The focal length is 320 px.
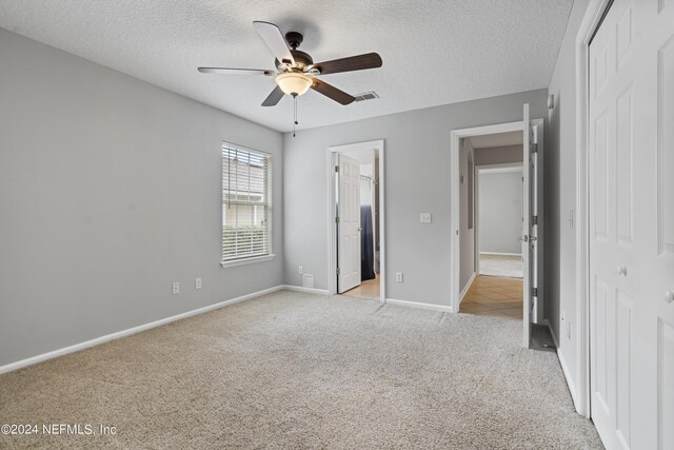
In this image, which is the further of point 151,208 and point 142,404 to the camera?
point 151,208

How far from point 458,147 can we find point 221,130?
9.77 feet

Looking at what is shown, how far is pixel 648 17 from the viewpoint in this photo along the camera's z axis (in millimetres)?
1090

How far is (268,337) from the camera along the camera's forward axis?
10.1ft

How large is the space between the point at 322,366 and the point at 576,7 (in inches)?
115

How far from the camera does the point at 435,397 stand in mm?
2025

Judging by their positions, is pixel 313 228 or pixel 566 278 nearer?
pixel 566 278

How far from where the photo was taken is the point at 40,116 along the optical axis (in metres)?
2.55

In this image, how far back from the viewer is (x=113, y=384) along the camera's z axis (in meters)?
2.21

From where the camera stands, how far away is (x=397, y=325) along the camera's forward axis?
3.42 metres

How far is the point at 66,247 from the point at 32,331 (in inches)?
26.6

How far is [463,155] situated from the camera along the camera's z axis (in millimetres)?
4680

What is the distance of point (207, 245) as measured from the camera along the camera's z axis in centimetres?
397

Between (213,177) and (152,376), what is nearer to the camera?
(152,376)

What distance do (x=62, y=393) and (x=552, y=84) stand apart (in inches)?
182

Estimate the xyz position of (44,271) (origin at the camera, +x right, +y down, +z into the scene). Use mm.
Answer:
(-2326, 369, 2570)

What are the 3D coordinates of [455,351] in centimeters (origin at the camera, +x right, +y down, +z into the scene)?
(101, 107, 275)

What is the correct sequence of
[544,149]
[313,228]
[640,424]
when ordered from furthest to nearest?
[313,228]
[544,149]
[640,424]

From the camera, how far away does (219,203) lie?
13.5 ft

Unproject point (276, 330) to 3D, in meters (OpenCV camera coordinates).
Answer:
(-0.61, 1.07, 3.27)

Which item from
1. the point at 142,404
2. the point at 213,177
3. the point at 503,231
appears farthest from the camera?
the point at 503,231

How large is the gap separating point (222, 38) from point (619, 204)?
2716 mm

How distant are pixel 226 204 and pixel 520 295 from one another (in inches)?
172
